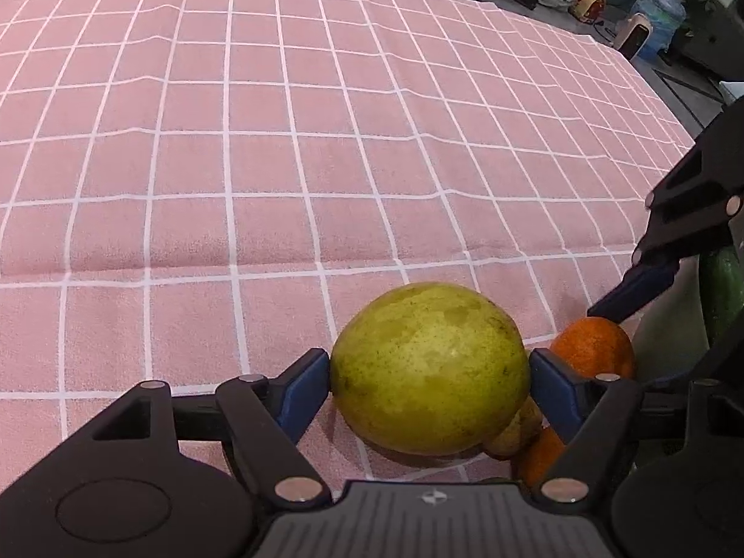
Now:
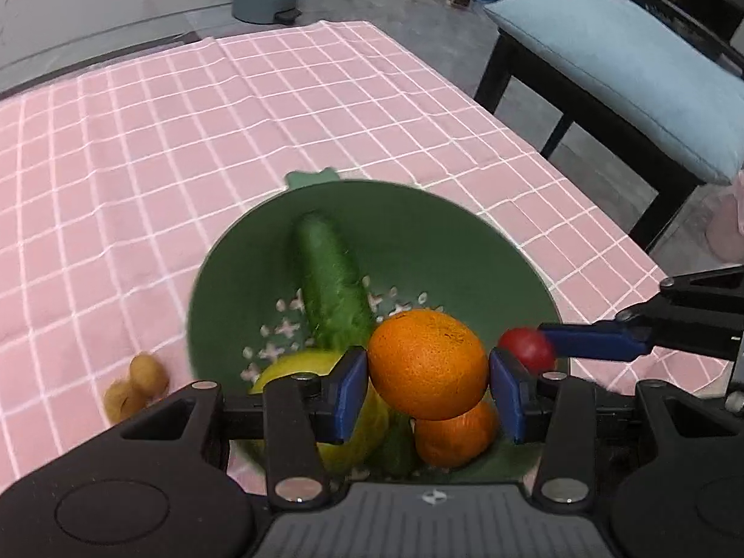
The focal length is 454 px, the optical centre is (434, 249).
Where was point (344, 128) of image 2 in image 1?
[640, 158]
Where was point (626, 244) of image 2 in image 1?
out of view
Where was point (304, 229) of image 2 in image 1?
[715, 261]
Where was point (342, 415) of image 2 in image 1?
on the gripper
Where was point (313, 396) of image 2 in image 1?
on the gripper
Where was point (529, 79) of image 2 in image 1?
hidden
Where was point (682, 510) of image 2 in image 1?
on the gripper
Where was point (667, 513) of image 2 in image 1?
on the gripper
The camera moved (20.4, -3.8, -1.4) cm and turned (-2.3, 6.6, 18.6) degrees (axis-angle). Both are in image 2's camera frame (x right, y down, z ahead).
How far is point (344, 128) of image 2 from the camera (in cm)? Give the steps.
In image 1: (640, 158)
Lens distortion: too large to triangulate
Estimated depth ≈ 43.6 cm
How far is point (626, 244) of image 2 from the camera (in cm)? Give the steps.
In image 1: out of view, so can't triangulate
Estimated depth ≈ 44.8 cm
